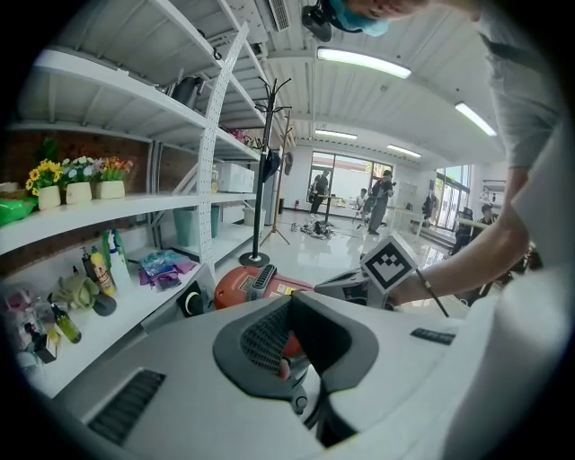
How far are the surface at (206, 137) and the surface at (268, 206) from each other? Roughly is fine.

174 cm

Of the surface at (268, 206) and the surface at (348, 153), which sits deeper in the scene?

the surface at (348, 153)

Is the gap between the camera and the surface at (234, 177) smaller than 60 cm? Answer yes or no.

no

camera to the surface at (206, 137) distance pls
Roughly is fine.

58 cm

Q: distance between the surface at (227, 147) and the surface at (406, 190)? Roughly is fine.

625 cm

